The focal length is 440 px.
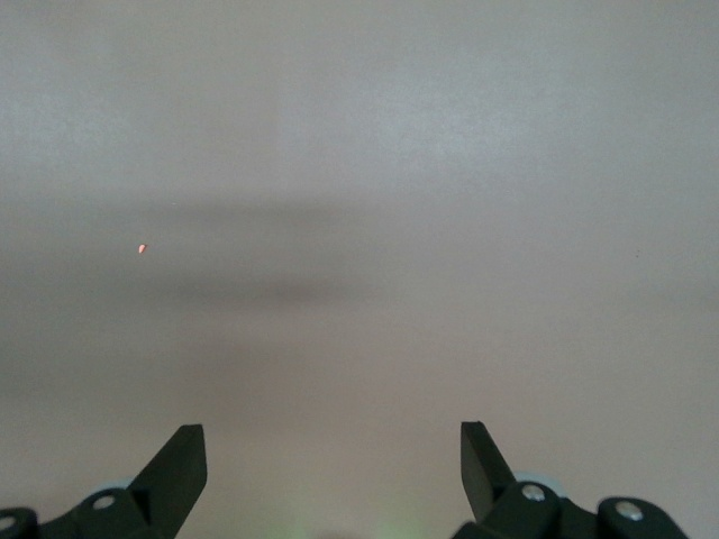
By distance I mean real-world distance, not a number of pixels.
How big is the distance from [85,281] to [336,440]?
41.5 centimetres

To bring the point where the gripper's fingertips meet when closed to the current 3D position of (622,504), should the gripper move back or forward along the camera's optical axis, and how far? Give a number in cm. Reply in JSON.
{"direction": "back", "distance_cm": 6.6}

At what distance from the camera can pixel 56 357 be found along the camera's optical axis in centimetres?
61.4

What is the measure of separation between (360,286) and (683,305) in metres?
0.43

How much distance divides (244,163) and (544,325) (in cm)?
44.9

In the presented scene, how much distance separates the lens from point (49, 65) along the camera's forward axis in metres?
0.52

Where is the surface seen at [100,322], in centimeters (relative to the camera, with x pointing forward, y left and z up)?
(60.0, 36.4, -7.2)

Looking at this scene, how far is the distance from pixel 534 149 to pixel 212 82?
1.319 feet

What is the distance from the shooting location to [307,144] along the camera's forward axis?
1.770 ft

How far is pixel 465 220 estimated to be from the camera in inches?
21.96

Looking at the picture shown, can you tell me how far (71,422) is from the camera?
2.095ft

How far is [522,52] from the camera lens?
1.669ft

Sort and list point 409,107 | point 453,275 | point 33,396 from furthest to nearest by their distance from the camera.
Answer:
point 33,396 > point 453,275 > point 409,107

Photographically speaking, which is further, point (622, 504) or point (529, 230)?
point (529, 230)

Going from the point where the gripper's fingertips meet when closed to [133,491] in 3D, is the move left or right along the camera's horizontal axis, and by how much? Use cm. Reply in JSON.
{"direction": "left", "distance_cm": 5.0}

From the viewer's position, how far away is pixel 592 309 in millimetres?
582

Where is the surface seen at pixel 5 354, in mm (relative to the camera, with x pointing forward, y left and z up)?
(614, 509, -118)

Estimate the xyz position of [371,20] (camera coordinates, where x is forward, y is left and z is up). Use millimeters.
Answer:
(505, -10, 293)

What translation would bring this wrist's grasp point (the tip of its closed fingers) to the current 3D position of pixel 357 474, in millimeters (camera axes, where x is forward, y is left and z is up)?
(485, -4, -245)

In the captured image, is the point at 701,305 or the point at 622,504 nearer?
the point at 622,504

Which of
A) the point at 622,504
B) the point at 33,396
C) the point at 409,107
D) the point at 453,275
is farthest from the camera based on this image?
the point at 33,396

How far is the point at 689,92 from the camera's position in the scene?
1.690ft

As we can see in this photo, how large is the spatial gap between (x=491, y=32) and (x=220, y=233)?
0.41m

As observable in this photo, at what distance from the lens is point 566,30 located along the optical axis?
50.2cm

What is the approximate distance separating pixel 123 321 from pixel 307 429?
0.986 ft

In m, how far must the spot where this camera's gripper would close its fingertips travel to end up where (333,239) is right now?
0.42

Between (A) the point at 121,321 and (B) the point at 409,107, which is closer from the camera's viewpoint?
(B) the point at 409,107
